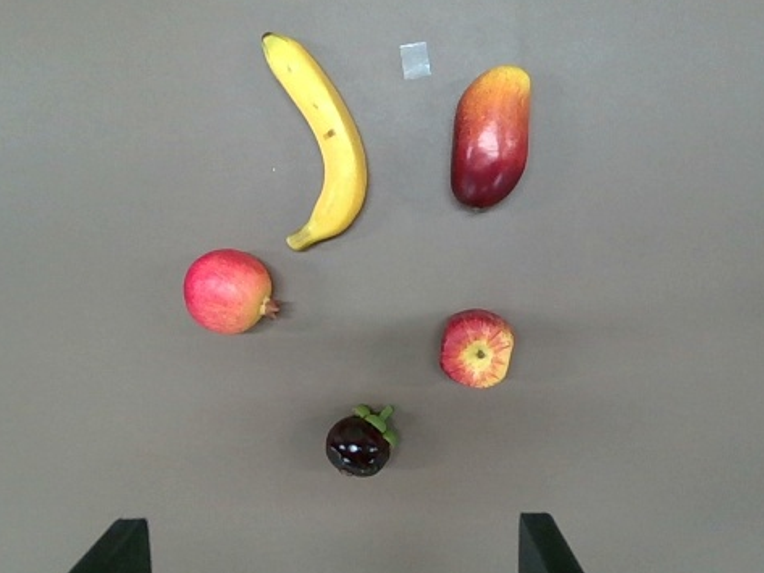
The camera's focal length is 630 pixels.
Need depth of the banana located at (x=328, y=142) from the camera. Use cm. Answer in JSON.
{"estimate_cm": 54.4}
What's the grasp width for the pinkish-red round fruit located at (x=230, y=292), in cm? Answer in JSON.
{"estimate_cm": 7.8}
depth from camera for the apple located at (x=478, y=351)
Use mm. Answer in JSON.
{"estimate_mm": 540}
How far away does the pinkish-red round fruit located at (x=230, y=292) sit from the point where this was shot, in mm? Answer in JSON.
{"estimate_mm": 543}
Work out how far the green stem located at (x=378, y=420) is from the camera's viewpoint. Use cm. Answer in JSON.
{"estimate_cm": 59.5}
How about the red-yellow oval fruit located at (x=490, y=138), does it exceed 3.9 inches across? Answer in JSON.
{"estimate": false}
